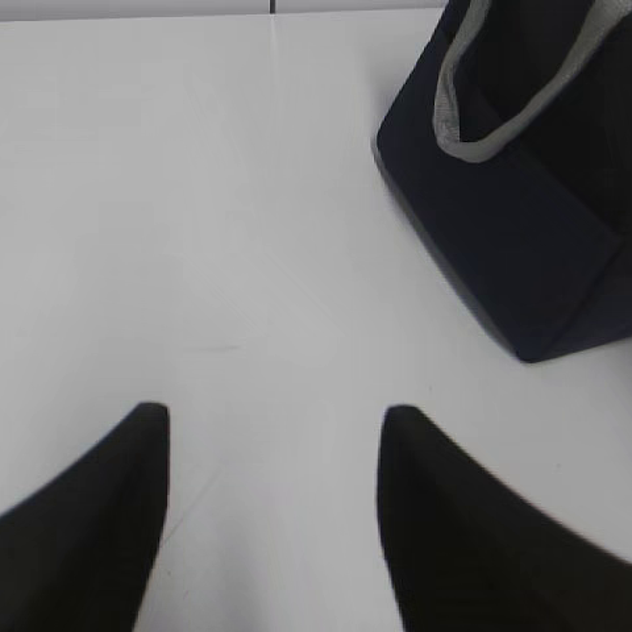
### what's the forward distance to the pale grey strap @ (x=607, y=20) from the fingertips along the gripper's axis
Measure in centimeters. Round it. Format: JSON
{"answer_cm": 23}

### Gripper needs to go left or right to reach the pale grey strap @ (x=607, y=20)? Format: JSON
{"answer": "right"}

